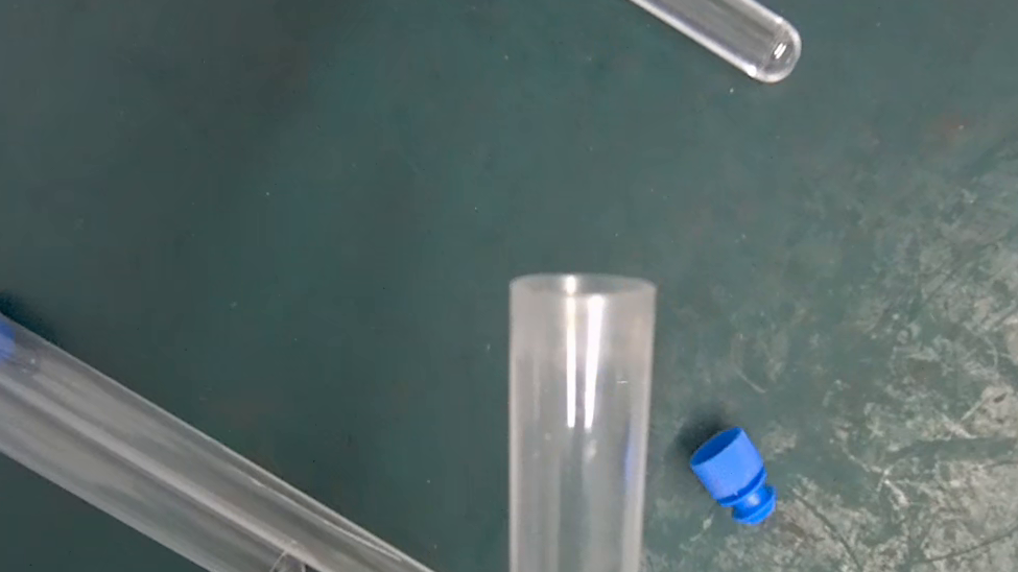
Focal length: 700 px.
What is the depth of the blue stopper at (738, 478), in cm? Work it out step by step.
Physical size ~ 2.3 cm
Opposite edges: (710, 438), (766, 518)
Apparent size = sqrt((766 - 710)**2 + (518 - 438)**2) = 98 px
Depth = focal length * physical size / apparent size = 700 * 2.3 / 98 = 16.4 cm
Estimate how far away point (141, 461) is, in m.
0.19
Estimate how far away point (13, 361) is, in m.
0.19
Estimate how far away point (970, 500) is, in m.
0.18
